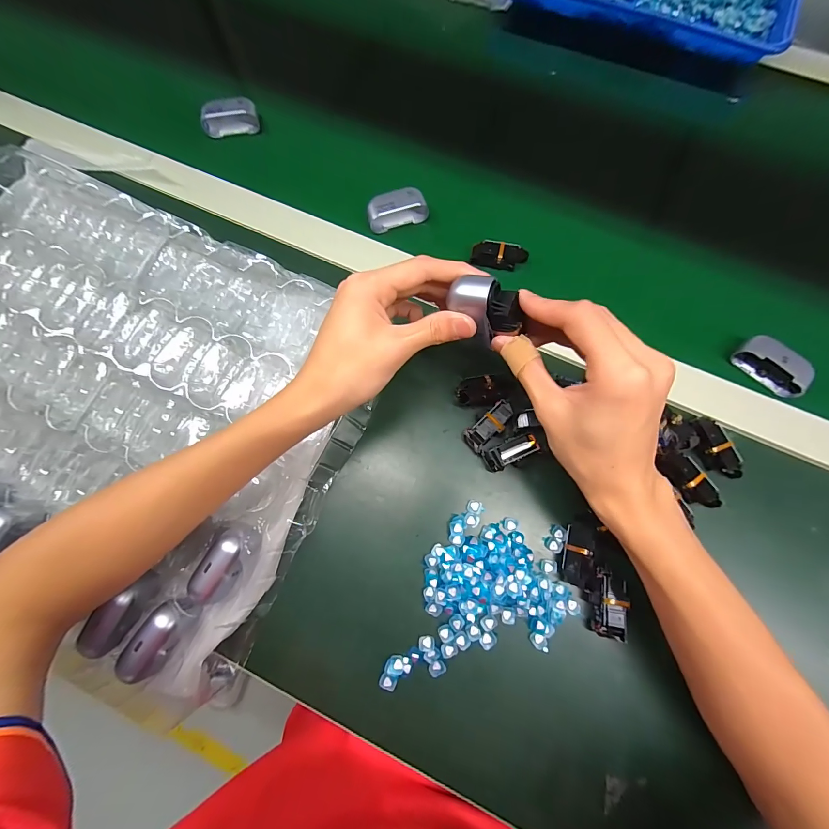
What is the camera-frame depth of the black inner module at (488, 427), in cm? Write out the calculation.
Edges: (510, 403), (468, 446)
Physical size across the line of sight ≈ 5.2 cm
Size in the image = √((510 − 468)² + (446 − 403)²) = 60 px
Focal length ≈ 360 px
Depth = focal length × physical size / size in the image = 360 × 5.2 / 60 = 31.2 cm
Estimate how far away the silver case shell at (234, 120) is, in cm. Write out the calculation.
Edges: (200, 119), (259, 119)
Physical size across the line of sight ≈ 6.8 cm
Size in the image = 259 − 200 = 59 px
Depth = focal length × physical size / size in the image = 360 × 6.8 / 59 = 41.5 cm
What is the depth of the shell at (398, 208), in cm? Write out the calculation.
Edges: (367, 218), (426, 202)
Physical size across the line of sight ≈ 6.3 cm
Size in the image = √((426 − 367)² + (218 − 202)²) = 61 px
Depth = focal length × physical size / size in the image = 360 × 6.3 / 61 = 37.2 cm
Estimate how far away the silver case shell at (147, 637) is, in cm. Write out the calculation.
Edges: (180, 605), (123, 683)
Physical size across the line of sight ≈ 7.2 cm
Size in the image = √((180 − 123)² + (683 − 605)²) = 97 px
Depth = focal length × physical size / size in the image = 360 × 7.2 / 97 = 26.7 cm
